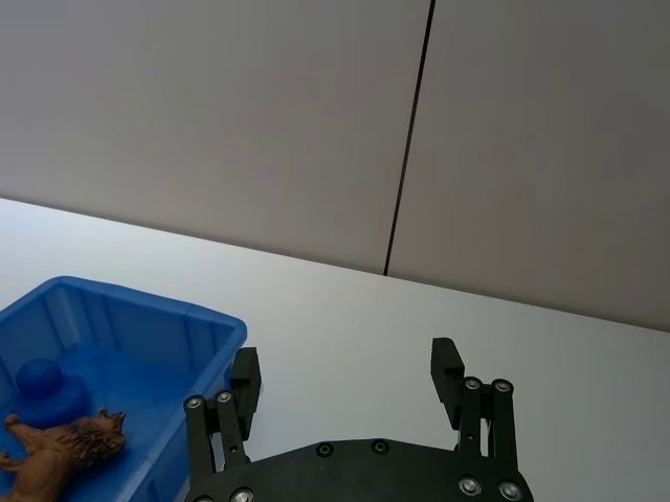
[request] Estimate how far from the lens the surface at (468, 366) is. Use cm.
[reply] It's roughly 39.4 cm from the lens.
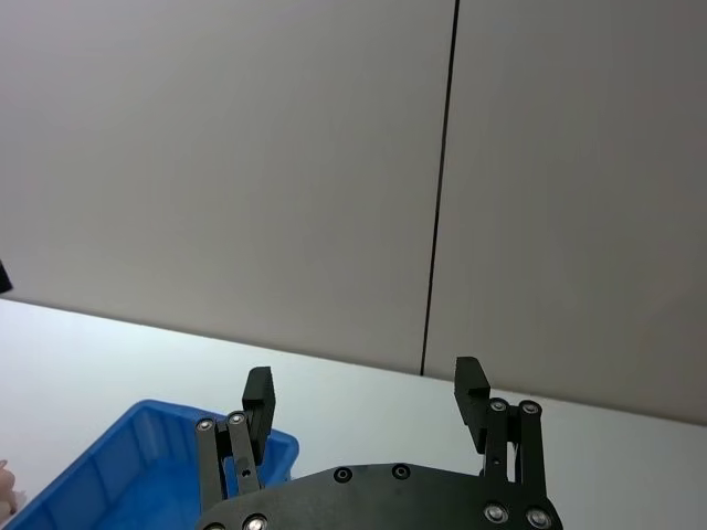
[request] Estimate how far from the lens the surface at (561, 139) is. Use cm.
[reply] It's roughly 42.6 cm from the lens.
